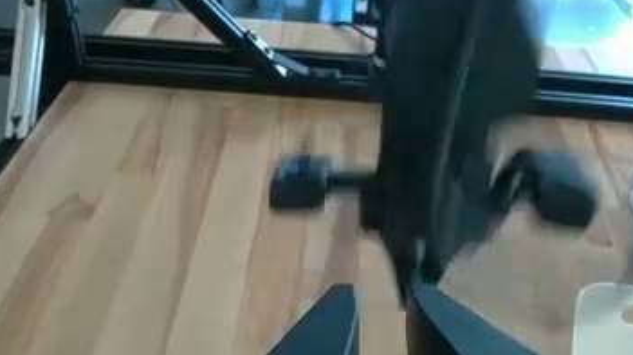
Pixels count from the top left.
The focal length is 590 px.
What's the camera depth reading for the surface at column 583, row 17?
2.896 metres
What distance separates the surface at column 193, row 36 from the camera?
0.710 metres
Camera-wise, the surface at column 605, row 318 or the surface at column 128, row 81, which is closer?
the surface at column 605, row 318
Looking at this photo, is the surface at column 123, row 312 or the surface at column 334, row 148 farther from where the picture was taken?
the surface at column 334, row 148
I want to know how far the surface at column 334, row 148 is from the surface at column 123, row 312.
0.258 metres
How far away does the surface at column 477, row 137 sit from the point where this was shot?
0.244 metres
